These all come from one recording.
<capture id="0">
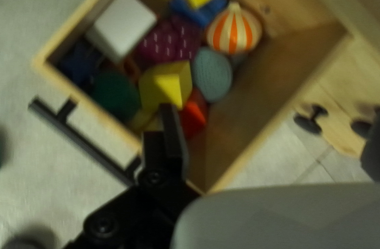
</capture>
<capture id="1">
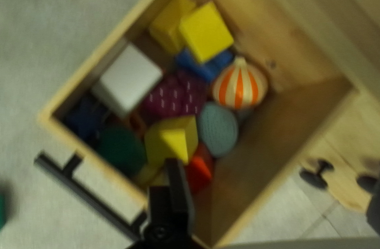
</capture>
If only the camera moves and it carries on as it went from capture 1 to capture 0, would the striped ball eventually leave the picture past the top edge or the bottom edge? The top edge.
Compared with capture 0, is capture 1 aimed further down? No.
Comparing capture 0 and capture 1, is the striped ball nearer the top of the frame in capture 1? No.
